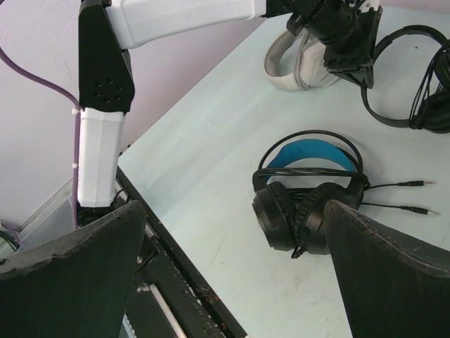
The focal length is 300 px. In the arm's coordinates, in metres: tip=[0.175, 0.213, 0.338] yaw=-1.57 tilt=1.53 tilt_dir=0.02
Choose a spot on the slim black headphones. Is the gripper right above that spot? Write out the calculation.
Slim black headphones: pixel (446, 112)
Where the gripper would land: (339, 322)
Gap right in the picture ≈ 0.213 m
Gap up in the picture ≈ 0.259 m
Picture right, in the arm's axes = (cos(yaw), sin(yaw)) = (cos(-1.57), sin(-1.57)) = (0.001, -1.000)
Picture up, in the arm's axes = (-sin(yaw), cos(yaw)) = (1.000, 0.001)
Move = gap right * picture right + gap up * picture up = 0.213 * (0.001, -1.000) + 0.259 * (1.000, 0.001) = (0.259, -0.213) m
Goal = tip + move = (0.175, 0.213) + (0.259, -0.213) = (0.434, 0.000) m
Distance to move = sqrt(0.259^2 + (-0.213)^2) = 0.335 m
Lined up (within 0.02 m)? 0.335 >= 0.02, so no
